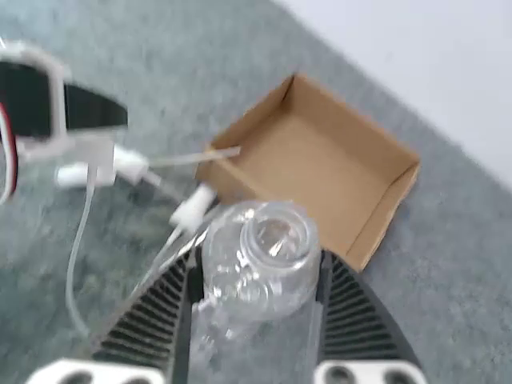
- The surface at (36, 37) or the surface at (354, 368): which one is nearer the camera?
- Closer: the surface at (354, 368)
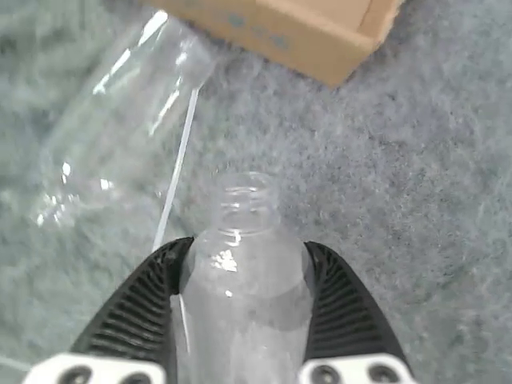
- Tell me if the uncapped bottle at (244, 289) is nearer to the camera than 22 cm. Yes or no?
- yes
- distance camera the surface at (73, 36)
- The surface at (73, 36) sits about 20.3 cm away.
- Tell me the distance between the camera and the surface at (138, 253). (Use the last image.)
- About 19.8 cm.
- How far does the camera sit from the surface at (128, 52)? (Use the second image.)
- About 20.0 cm from the camera.
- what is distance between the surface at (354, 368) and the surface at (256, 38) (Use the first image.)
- I'd say 44.2 cm.
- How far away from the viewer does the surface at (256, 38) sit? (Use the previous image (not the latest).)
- The depth is 45.4 cm.
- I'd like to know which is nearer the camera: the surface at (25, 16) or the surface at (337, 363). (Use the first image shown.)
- the surface at (337, 363)
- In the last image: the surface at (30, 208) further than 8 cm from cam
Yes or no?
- yes
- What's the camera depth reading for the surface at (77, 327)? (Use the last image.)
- It's roughly 19.6 cm from the lens.
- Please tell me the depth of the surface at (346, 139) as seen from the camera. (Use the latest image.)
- That's 20.1 cm.
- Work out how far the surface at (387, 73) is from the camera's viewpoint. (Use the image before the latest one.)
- Depth: 49.3 cm.
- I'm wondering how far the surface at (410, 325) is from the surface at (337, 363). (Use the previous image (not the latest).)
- Around 29.3 cm.
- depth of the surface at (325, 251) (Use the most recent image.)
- About 12.3 cm.
